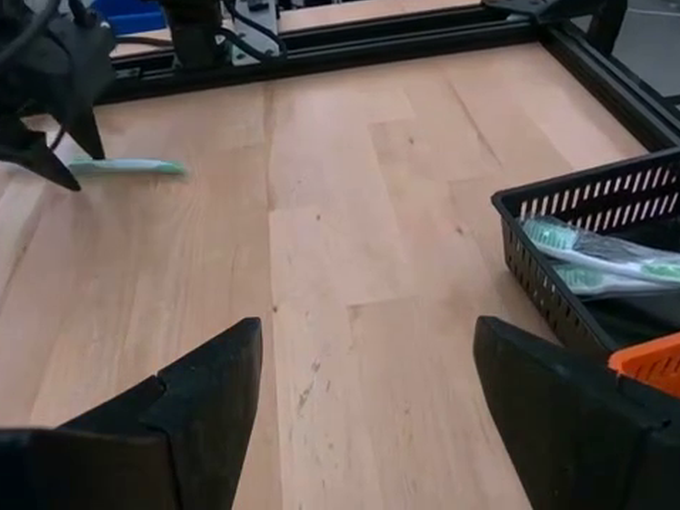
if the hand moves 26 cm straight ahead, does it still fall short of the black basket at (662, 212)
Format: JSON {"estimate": false}
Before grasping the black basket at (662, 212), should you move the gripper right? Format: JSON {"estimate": true}
